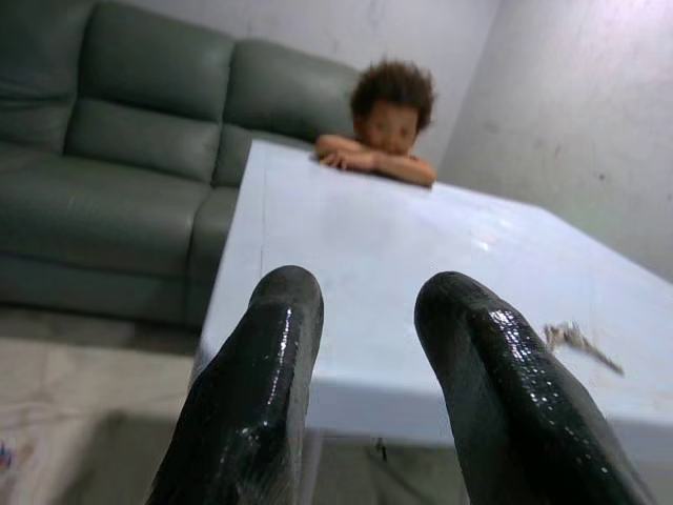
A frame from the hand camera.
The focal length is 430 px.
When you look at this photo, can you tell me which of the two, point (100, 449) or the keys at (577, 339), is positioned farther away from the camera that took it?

My answer is point (100, 449).

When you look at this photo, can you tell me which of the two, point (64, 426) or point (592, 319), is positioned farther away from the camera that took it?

My answer is point (64, 426).

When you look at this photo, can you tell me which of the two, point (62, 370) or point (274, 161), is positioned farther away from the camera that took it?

My answer is point (62, 370).

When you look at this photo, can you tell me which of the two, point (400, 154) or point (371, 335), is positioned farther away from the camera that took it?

My answer is point (400, 154).

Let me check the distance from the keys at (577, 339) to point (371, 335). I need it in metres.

Straight line: 0.224 meters.

